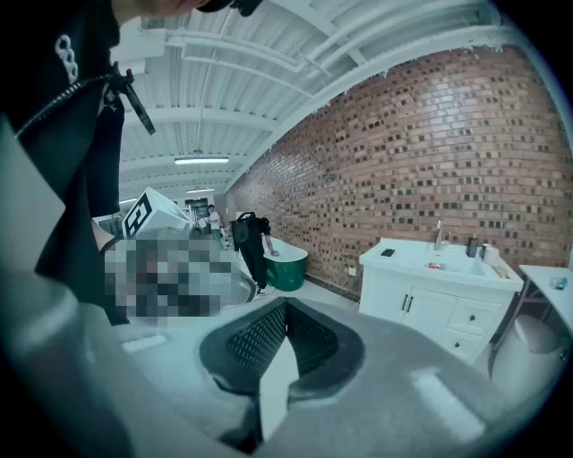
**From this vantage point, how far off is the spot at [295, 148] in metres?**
1.84m

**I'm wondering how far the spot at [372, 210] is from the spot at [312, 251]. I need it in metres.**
1.02m

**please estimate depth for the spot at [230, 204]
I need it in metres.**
4.96m

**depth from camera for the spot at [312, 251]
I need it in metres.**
1.93m

